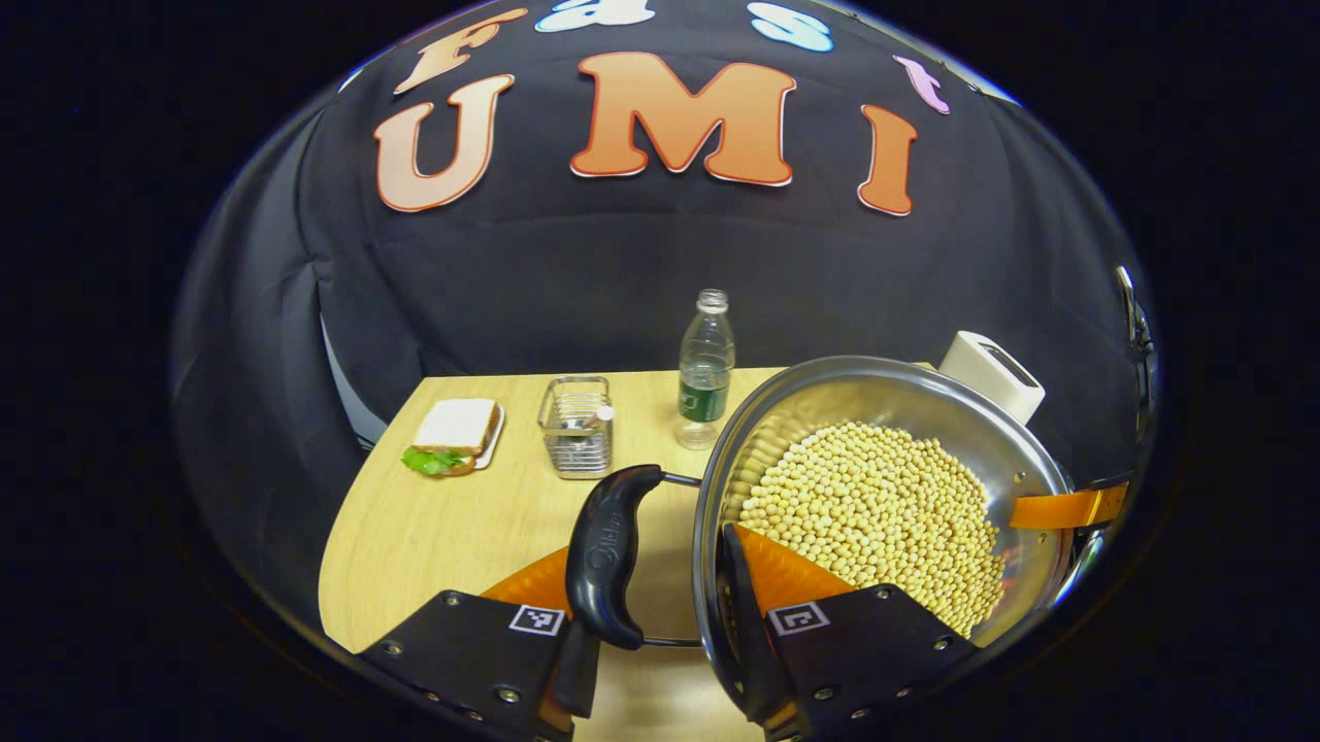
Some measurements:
### If a waterline drawn on the image rose steadily from its bottom edge, which of the small bottle @ x=707, y=341 or the black side handle @ x=602, y=547 would it reach first?
the black side handle

### Working rightmost-first in the camera view, which should be grasped before the other, the sandwich @ x=456, y=431 or the small bottle @ x=707, y=341?
the small bottle

### If the sandwich @ x=456, y=431 tows the small bottle @ x=707, y=341 behind it, which way is the pair heading in the image, left or right?
left

